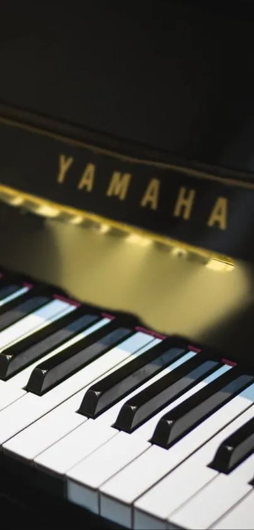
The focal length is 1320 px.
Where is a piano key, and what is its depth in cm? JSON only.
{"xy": [118, 455], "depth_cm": 85.5}
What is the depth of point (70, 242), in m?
1.009
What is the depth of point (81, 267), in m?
1.008
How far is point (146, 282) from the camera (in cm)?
97.1
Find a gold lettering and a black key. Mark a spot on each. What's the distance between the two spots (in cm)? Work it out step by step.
Gold lettering: pixel (219, 213), depth ≈ 90.9 cm
Black key: pixel (76, 357), depth ≈ 95.3 cm
Offset in the image plane ≈ 14.3 cm
Depth offset = 95.3 − 90.9 = 4.4 cm
Total distance = √(offset in the image plane² + depth offset²) = √(14.3² + 4.4²) = 15.0 cm
